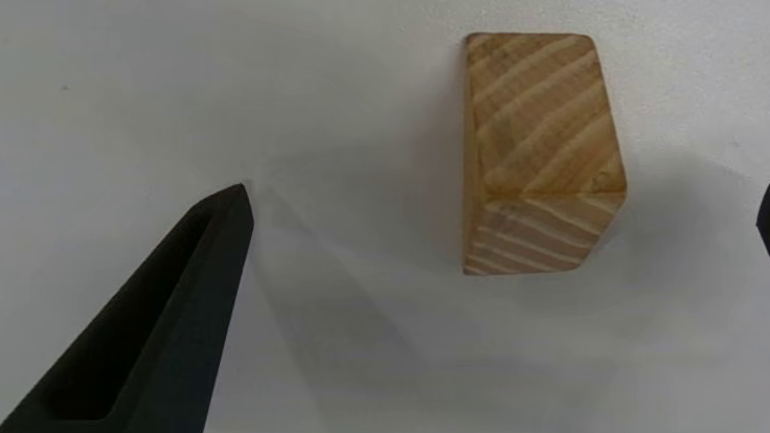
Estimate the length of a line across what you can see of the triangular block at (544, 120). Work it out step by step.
Actual size ≈ 4.7 cm
Edge pixels: (544, 272), (545, 34)
Size in pixels = sqrt((545 - 544)^2 + (272 - 34)^2) = 238 px
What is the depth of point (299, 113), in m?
0.128
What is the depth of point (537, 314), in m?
0.150
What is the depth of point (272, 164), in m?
0.131
